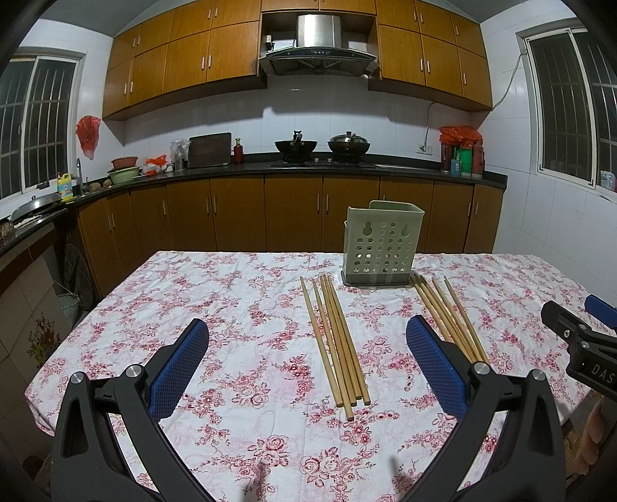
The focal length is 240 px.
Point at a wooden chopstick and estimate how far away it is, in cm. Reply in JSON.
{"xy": [343, 321], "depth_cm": 32.8}
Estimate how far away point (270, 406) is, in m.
0.204
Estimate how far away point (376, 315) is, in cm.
34.5
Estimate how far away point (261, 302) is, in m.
0.377
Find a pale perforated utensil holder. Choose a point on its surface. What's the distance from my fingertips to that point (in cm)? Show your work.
Where the fingertips would meet: at (307, 313), depth: about 13.1 cm
Pale perforated utensil holder: at (382, 234), depth: about 38.7 cm
Forward = object depth - fingertip depth = 38.7 - 13.1 = 25.6 cm
Right of the fingertips: about 12.6 cm
Down from the fingertips: about -6.2 cm
Total distance = sqrt(forward^2 + right^2 + down^2) = sqrt(25.6^2 + 12.6^2 + (-6.2)^2) = 29.2 cm
